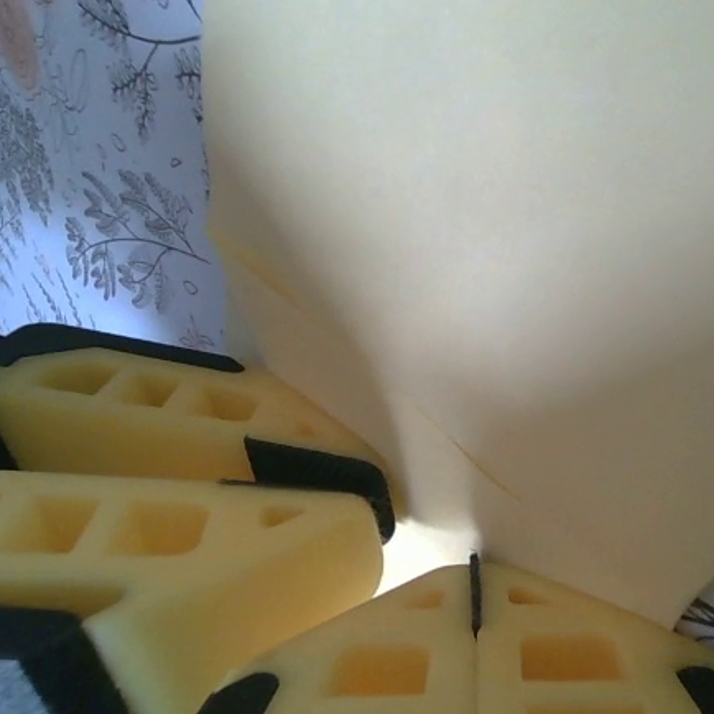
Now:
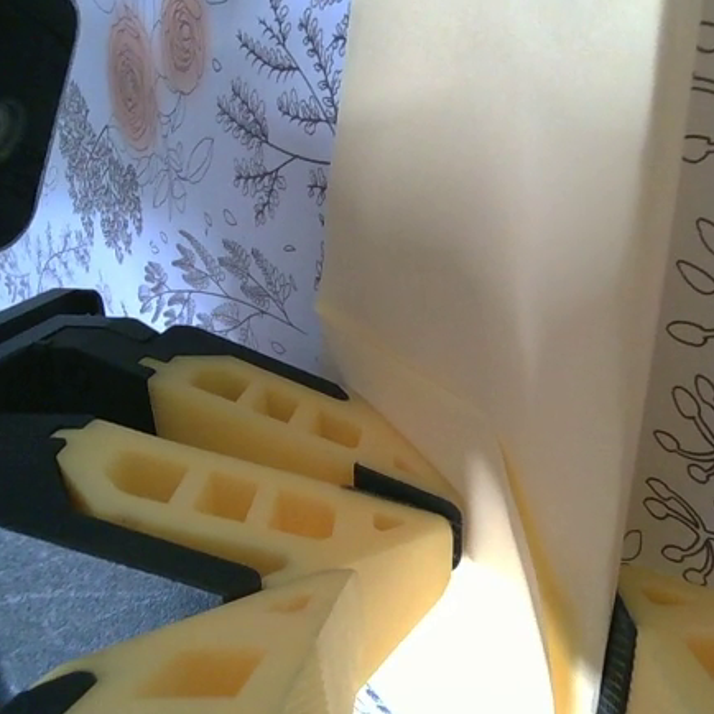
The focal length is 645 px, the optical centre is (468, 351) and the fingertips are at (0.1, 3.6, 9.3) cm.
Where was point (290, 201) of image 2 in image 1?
[165, 103]
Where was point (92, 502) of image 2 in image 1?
out of view
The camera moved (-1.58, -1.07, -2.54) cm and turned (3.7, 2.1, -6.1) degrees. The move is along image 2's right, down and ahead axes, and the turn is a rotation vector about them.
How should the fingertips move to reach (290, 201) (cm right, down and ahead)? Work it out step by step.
Same point in image 1: (165, 103)
Lens distortion: small
Without the rotation = (165, 103) rotated by (-3.7, -2.1, 6.1) degrees = (169, 114)
Disparity in x = 169 - 290 = -121 px
Pixels from centre = 169 - 468 = -299 px
Depth = (focal length · move right - pixels from centre · move ahead) / disparity = (645 · (-1.58) - (-299) · (-2.54)) / (-121) = (-1019.1 - 759.46) / (-121) = -1778.56 / (-121) = 14.7 cm
Right of the camera = (x - centre x) · depth / focal length = (290 - 468) · 14.7 / 645 = -4.1 cm
Down from the camera = (y - centre y) · depth / focal length = (201 - 351) · 14.7 / 645 = -3.4 cm
From the fingertips = (right, down, depth) - fingertips = (-4.1, -3.4, 14.7) - (0.1, 3.6, 9.3) = (-4.2, -7.0, 5.4) cm
Between the fingers? no
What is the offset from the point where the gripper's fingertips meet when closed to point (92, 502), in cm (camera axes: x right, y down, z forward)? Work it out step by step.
Same point in image 1: out of view, so can't triangulate
Depth by eye ≈ 8.4 cm
Right of the camera = (x - centre x) · depth / focal length = (92 - 468) · 8.4 / 645 = -4.9 cm
Down from the camera = (y - centre y) · depth / focal length = (502 - 351) · 8.4 / 645 = 2.0 cm
From the fingertips = (right, down, depth) - fingertips = (-4.9, 2.0, 8.4) - (0.1, 3.6, 9.3) = (-5.0, -1.6, -0.9) cm
Between the fingers? no
